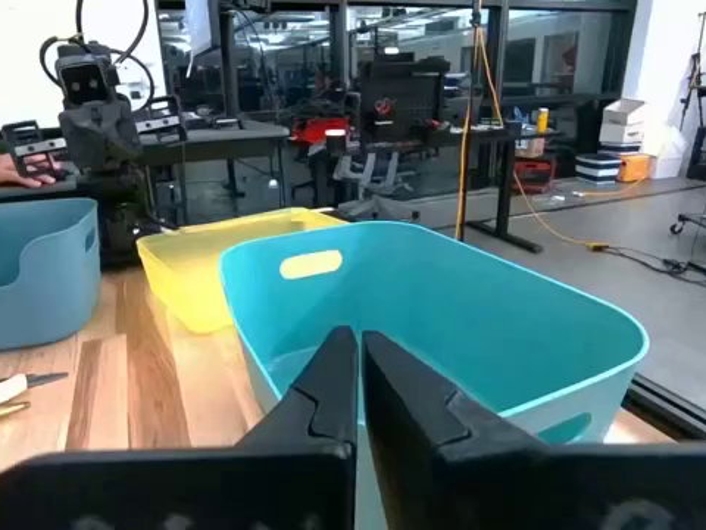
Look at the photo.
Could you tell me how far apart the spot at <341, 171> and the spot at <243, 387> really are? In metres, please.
Around 3.322 metres

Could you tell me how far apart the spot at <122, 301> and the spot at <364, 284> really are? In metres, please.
Around 0.334 metres

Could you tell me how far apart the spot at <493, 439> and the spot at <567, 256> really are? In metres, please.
Around 3.367 metres

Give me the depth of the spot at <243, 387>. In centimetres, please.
Around 41.0 centimetres

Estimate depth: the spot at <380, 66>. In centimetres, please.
Around 231.5 centimetres

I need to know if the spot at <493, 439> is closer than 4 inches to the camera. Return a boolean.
True

